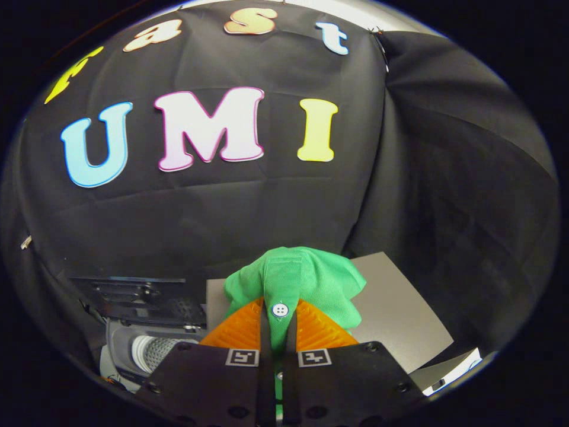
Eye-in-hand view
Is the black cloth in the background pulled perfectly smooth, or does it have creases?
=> It has visible creases and folds, especially on the right side.
How much larger is the depth of the surface at <255, 196> than that of the white button near <280, 309>? Reply in plain English.
=> The depth of the surface at <255, 196> exceeds that of the white button near <280, 309> by 603 mm.
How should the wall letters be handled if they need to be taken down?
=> Peel each one off slowly from an edge so that it doesn't bend or tear.
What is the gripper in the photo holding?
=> It is holding a piece of green fabric with a button on it.
how far away is the black cloth wall near <254, 201> from the camera in this shot
Reply in plain English.
=> The black cloth wall near <254, 201> has a depth from the camera of 720 mm.
How long would a straight line from the surface at <342, 107> to the black cloth wall near <254, 201> be? Reply in plain English.
=> The distance from the surface at <342, 107> to the black cloth wall near <254, 201> is 561 mm.
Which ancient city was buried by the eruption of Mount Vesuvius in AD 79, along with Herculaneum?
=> Pompeii
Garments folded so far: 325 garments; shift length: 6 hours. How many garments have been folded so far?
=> 325 garments
